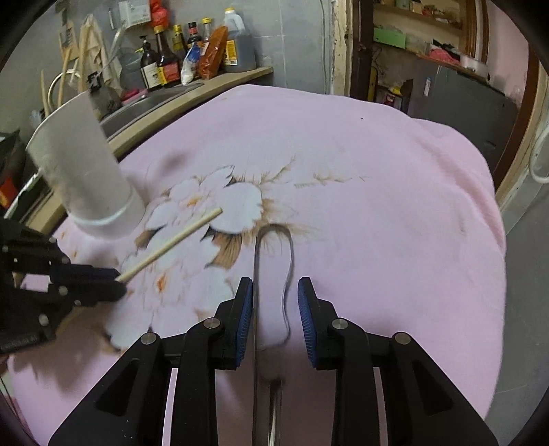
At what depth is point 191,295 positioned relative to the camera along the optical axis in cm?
12.2

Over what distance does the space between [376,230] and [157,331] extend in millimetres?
163

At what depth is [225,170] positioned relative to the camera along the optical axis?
7.58 inches

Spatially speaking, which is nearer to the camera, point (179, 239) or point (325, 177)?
point (179, 239)

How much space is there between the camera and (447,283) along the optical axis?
0.340ft

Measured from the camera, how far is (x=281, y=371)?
0.300ft

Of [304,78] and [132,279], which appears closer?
[132,279]

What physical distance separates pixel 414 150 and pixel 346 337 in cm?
22.3

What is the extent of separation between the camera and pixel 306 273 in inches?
4.97

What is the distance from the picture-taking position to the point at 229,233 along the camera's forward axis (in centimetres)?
14.8

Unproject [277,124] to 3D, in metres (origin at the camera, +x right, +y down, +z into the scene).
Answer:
(0.007, -0.131, 0.241)

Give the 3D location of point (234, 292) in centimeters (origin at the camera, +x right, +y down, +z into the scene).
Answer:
(-2.3, 3.8, 12.2)

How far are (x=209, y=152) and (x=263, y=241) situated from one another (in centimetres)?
13.5

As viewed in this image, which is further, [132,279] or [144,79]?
[144,79]

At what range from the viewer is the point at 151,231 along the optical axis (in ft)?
0.51

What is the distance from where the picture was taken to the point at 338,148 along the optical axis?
0.20m

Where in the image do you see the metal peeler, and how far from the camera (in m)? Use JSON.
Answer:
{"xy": [273, 274], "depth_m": 0.128}

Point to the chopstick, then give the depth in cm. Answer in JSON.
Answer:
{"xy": [172, 244], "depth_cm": 14.4}

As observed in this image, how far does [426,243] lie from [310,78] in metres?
0.65
